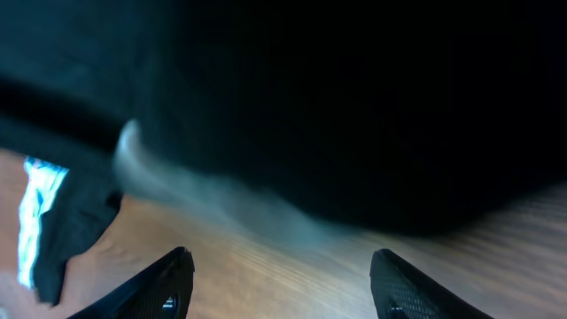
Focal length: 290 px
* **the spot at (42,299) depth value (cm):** 50.8
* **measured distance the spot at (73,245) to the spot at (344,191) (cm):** 47.0
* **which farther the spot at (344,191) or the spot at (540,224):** spot at (344,191)
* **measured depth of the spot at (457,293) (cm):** 19.9
